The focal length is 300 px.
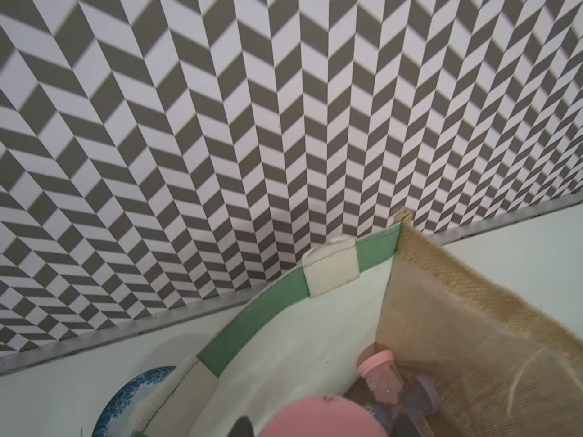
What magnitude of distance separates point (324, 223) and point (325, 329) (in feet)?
0.671

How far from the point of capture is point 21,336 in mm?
393

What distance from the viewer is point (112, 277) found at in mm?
375

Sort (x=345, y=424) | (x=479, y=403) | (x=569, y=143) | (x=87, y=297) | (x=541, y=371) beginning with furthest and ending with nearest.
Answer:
(x=569, y=143), (x=87, y=297), (x=479, y=403), (x=541, y=371), (x=345, y=424)

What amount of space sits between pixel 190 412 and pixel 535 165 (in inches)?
22.22

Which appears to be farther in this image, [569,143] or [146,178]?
[569,143]

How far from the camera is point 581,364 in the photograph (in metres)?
0.160

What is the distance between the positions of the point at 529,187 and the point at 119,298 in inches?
25.74

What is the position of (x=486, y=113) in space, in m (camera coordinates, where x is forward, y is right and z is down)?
(0.377, 0.238, -0.118)

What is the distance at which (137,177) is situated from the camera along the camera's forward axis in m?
0.303

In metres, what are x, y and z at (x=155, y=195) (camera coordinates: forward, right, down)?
(0.321, -0.141, -0.021)

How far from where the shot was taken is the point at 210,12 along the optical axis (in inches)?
9.32

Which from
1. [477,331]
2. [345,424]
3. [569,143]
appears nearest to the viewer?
[345,424]

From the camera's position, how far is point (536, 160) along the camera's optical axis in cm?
46.5

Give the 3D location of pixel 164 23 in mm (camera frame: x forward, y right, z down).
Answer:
(233, -91, -131)

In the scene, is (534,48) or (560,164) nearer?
(534,48)

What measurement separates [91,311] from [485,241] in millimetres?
608

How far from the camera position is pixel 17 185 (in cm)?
27.7

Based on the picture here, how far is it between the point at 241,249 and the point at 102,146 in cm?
19.4

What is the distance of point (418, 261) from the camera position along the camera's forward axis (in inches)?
8.53

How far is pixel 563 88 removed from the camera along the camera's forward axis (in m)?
0.385

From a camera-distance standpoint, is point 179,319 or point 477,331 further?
point 179,319

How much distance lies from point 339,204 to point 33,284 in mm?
378
